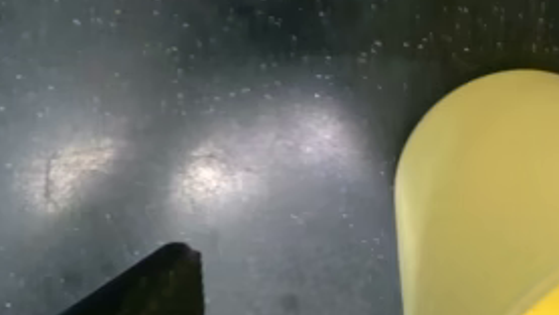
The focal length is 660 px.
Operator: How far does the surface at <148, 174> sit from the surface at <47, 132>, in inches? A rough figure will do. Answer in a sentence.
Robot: The 3D distance between the surface at <47, 132> and the surface at <148, 174> comes to 1 inch.
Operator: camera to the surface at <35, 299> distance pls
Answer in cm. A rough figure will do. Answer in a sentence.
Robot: In this image, the depth of the surface at <35, 299> is roughly 17 centimetres.
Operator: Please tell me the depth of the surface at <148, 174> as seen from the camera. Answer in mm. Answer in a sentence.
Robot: From the lens, the surface at <148, 174> is about 161 millimetres away.
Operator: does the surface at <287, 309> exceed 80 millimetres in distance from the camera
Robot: yes
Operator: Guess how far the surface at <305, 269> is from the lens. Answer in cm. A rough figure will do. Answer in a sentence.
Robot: The surface at <305, 269> lies at roughly 17 centimetres from the camera.
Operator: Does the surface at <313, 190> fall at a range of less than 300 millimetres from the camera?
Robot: yes
